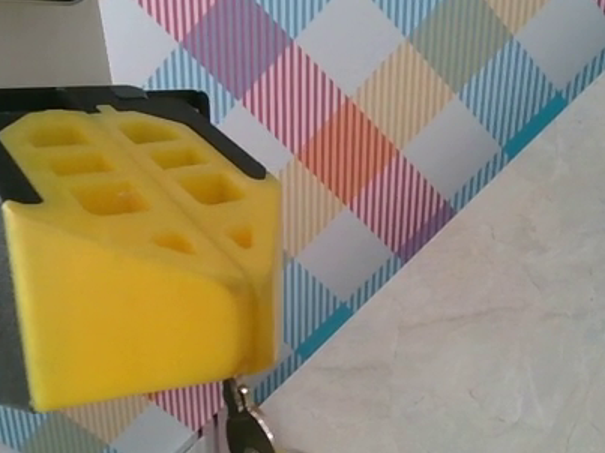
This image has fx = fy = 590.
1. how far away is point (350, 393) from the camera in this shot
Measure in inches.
Roughly 22.2 in from the viewpoint.
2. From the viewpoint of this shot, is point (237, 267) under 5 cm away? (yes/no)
No.
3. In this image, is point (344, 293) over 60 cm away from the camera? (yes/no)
Yes.
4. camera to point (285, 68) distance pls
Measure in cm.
Somewhere near 66.4 cm.
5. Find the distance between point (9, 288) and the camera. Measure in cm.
I'd say 8.7 cm.
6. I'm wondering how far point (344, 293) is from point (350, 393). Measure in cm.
Looks like 19.4 cm.
